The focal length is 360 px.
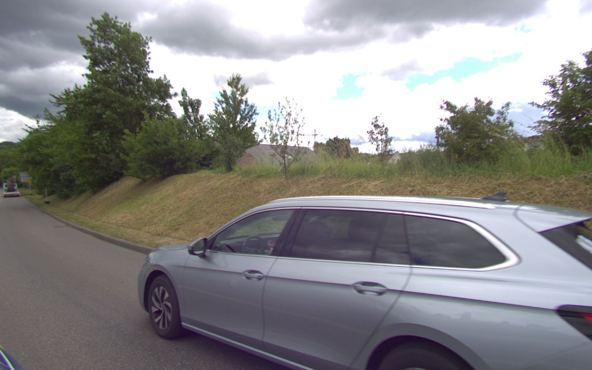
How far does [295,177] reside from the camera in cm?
1231

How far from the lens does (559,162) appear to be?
7530mm

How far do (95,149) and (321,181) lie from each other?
75.3 ft

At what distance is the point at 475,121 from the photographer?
8.60 metres

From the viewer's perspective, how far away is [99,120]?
96.1ft

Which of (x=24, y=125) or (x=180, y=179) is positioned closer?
(x=180, y=179)

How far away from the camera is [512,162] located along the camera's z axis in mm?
7795

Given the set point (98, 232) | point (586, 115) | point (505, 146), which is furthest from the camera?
point (98, 232)

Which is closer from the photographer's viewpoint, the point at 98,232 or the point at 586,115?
the point at 586,115

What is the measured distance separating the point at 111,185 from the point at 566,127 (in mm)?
27217

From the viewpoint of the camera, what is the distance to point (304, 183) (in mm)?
11138

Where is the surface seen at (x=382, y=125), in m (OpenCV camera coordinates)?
(2.62, -1.75, 10.86)

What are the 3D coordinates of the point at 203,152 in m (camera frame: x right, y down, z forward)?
(-6.50, -2.19, 25.04)

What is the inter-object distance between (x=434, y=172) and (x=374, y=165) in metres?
1.82

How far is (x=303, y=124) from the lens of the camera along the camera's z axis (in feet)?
39.2

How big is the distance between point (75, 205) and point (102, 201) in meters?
5.98

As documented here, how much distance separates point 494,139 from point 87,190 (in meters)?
31.8

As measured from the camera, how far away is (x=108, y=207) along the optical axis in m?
21.2

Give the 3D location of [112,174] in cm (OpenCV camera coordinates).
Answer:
(-1361, -76, 2647)

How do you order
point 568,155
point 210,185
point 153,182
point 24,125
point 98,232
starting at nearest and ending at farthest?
point 568,155 → point 98,232 → point 210,185 → point 153,182 → point 24,125

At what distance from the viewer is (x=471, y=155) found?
344 inches

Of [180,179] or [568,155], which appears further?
[180,179]

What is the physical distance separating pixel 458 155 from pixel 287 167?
5.53 metres
